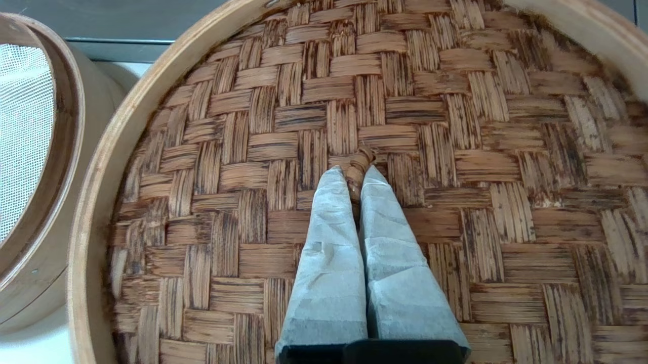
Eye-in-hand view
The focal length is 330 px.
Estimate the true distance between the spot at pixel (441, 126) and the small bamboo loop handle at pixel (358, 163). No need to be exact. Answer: The distance separating the spot at pixel (441, 126) and the small bamboo loop handle at pixel (358, 163) is roughly 0.05 meters.
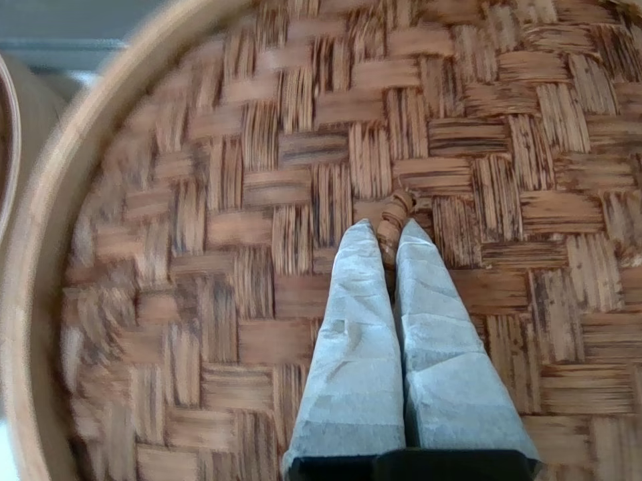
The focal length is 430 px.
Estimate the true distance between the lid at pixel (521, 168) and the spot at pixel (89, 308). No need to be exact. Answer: The distance separating the lid at pixel (521, 168) and the spot at pixel (89, 308) is roughly 0.20 meters.
